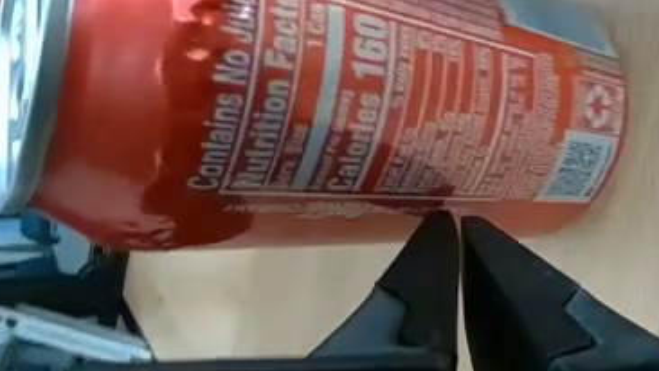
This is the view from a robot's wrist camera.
I want to know how far the spot at pixel [436, 227] is from the spot at pixel [45, 0]. Report lengths in mm.
Answer: Approximately 65 mm.
If you stretched a string from the spot at pixel [445, 180] straight to the spot at pixel [416, 298], how long would it be (mm)?
Answer: I get 41 mm.
Tell me the distance from the viewpoint to the spot at pixel [384, 305]. Report lengths in mm.
Answer: Close to 70 mm.
